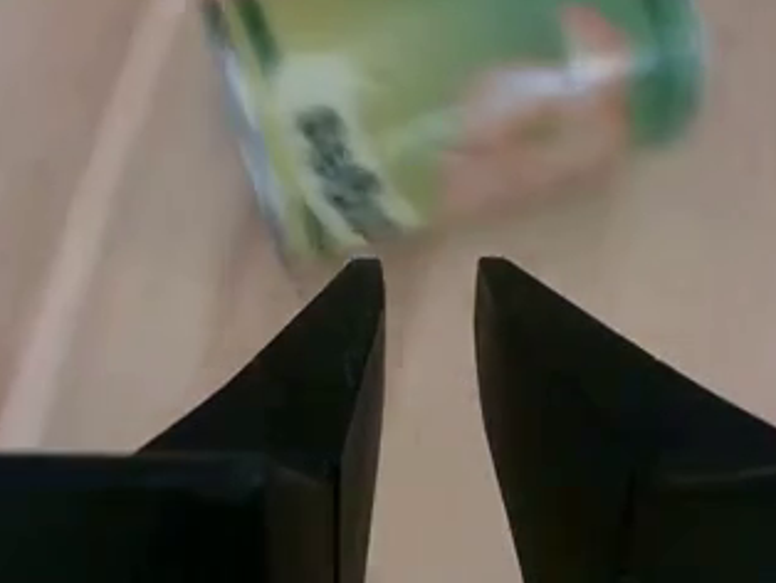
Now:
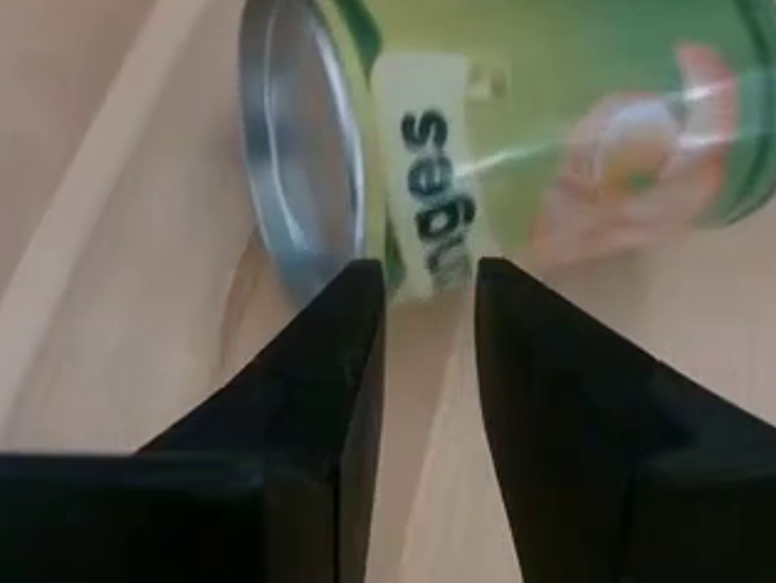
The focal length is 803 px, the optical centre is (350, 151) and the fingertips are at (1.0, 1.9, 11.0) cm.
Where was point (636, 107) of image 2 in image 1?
[519, 70]
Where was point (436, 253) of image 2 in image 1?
[356, 218]
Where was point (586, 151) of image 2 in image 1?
[476, 117]
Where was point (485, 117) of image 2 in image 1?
[375, 105]
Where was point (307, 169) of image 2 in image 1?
[257, 152]
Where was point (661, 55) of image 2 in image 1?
[539, 20]
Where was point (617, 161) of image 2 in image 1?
[507, 119]
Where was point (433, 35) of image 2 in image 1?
[326, 39]
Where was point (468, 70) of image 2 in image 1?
[355, 69]
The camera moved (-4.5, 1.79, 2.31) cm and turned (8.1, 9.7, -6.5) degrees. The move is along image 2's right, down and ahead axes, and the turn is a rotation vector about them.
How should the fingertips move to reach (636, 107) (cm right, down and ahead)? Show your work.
Same point in image 1: (519, 70)
Lens distortion: small
Without the rotation = (519, 70) rotated by (-8.1, -9.7, 6.5) degrees = (382, 196)
Parallax in x = 382 − 636 = -254 px
Pixels from centre = 382 − 350 = 32 px
Depth = (focal length × move right − pixels from centre × move ahead) / parallax = (803 × (-4.5) − 32 × 2.31) / (-254) = (-3613.5 − 73.92) / (-254) = -3687.42 / (-254) = 14.5 cm
Right of the camera = (x − centre x) × depth / focal length = (636 − 350) × 14.5 / 803 = 5.2 cm
Down from the camera = (y − centre y) × depth / focal length = (107 − 151) × 14.5 / 803 = -0.8 cm
From the fingertips = (right, down, depth) − fingertips = (5.2, -0.8, 14.5) − (1.0, 1.9, 11.0) = (4.2, -2.7, 3.5) cm
Between the fingers? no
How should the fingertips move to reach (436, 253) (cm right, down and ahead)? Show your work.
Same point in image 1: (356, 218)
Lens distortion: small
Without the rotation = (356, 218) rotated by (-8.1, -9.7, 6.5) degrees = (203, 329)
Parallax in x = 203 − 436 = -233 px
Pixels from centre = 203 − 350 = -147 px
Depth = (focal length × move right − pixels from centre × move ahead) / parallax = (803 × (-4.5) − (-147) × 2.31) / (-233) = (-3613.5 − (-339.57)) / (-233) = -3273.93 / (-233) = 14.1 cm
Right of the camera = (x − centre x) × depth / focal length = (436 − 350) × 14.1 / 803 = 1.5 cm
Down from the camera = (y − centre y) × depth / focal length = (253 − 151) × 14.1 / 803 = 1.8 cm
From the fingertips = (right, down, depth) − fingertips = (1.5, 1.8, 14.1) − (1.0, 1.9, 11.0) = (0.5, -0.1, 3.1) cm
Between the fingers? no
